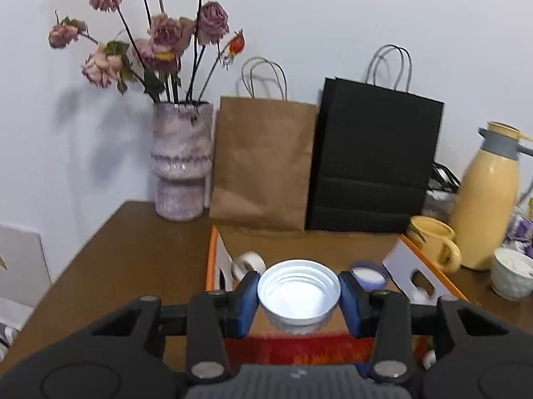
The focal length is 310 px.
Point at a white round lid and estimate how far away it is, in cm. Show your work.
Location: (298, 295)
Endpoints: (258, 287), (337, 305)
Apparent size = √((337 - 258)² + (305 - 287)²) = 81 px
Actual size ≈ 3.6 cm
Distance from the camera = focal length × actual size / apparent size = 310 × 3.6 / 81 = 13.8 cm
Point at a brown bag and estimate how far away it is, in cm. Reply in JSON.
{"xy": [262, 161], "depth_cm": 64.4}
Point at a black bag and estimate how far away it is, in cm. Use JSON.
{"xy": [373, 161], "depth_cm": 62.7}
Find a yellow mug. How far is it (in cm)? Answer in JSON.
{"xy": [434, 247], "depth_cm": 56.2}
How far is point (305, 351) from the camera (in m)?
0.301
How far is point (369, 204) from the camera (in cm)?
65.6
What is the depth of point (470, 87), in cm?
69.9
